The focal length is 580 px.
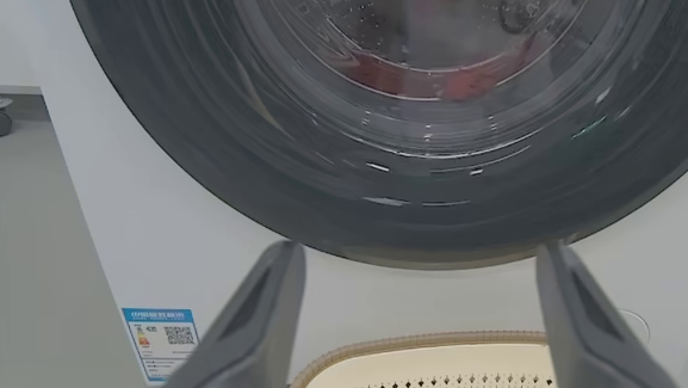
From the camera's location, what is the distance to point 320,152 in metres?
0.442

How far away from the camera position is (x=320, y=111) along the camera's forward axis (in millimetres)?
458

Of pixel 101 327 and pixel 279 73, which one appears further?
pixel 101 327

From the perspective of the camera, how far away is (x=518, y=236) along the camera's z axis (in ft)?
1.430

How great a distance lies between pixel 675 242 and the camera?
47.9 cm

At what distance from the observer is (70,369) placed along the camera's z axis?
2.233 ft

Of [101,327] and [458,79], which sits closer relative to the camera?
[458,79]

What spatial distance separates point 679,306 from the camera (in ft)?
1.705

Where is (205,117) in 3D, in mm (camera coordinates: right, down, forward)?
(-95, -53, 424)

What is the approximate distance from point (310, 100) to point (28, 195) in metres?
0.717

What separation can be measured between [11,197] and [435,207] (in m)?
0.807

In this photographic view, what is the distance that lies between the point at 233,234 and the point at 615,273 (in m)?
0.343

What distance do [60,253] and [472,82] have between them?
0.652 metres

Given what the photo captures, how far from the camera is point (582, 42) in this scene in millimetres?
426

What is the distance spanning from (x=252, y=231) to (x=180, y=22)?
179 mm

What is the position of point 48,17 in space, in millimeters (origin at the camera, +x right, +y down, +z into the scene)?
(-197, -119, 422)

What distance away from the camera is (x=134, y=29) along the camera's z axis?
392 mm

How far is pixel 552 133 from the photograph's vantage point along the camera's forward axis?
419 millimetres

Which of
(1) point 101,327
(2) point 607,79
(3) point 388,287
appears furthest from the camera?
(1) point 101,327

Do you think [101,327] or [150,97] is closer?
[150,97]

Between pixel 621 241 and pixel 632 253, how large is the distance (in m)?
0.019

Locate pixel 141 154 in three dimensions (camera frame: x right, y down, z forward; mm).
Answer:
(-154, -30, 474)

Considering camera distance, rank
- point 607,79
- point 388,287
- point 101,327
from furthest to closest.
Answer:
point 101,327
point 388,287
point 607,79
